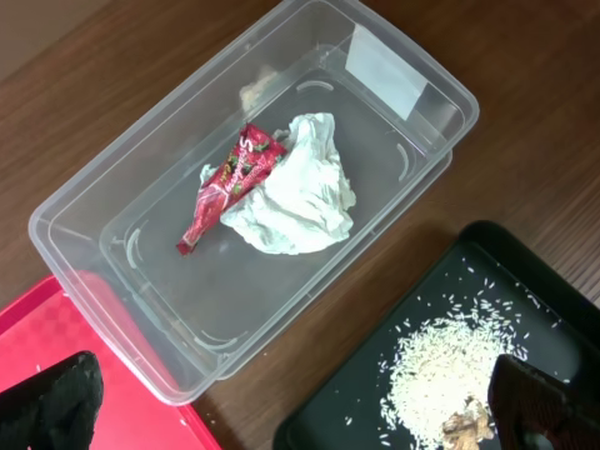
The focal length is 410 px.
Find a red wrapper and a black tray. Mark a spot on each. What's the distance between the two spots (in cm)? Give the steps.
Red wrapper: pixel (258, 151), depth ≈ 37.8 cm
Black tray: pixel (586, 351), depth ≈ 36.1 cm
Gap in the image plane ≈ 34.8 cm
Depth gap = 37.8 − 36.1 = 1.7 cm
Total distance = √(gap in the image plane² + depth gap²) = √(34.8² + 1.7²) = 34.8 cm
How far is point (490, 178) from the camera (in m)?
0.406
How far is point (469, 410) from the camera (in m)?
0.349
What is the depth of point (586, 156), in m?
0.408
